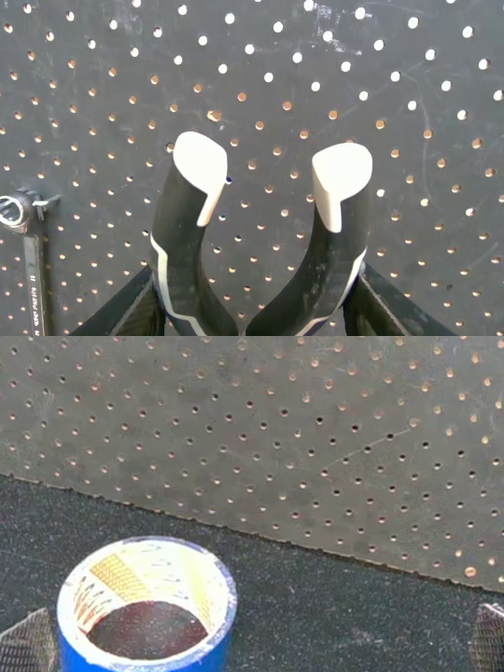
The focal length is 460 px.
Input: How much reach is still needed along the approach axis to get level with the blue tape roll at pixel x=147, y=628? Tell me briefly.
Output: 4.9 inches from the fingertips.
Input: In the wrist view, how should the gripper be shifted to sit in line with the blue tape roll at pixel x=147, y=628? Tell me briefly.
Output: Approximately 2.9 inches left and 5.5 inches down.
